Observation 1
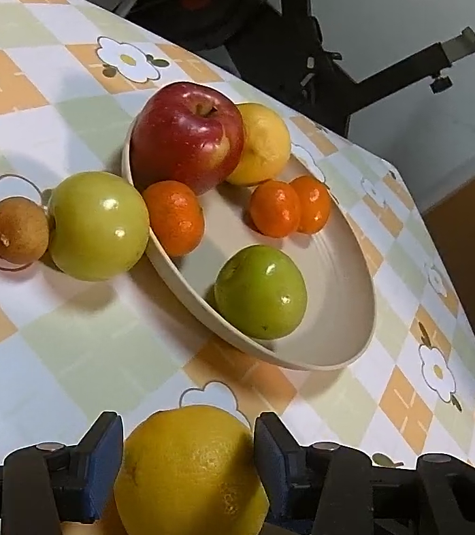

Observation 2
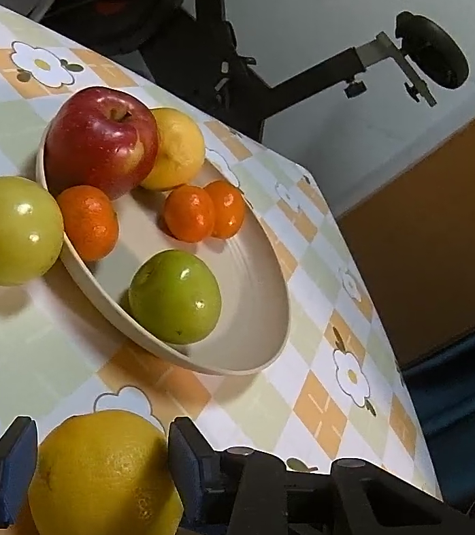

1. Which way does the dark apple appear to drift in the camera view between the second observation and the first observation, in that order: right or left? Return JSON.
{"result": "right"}
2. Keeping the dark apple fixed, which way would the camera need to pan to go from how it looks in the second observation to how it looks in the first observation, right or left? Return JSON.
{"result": "left"}
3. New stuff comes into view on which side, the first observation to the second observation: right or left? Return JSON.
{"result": "right"}
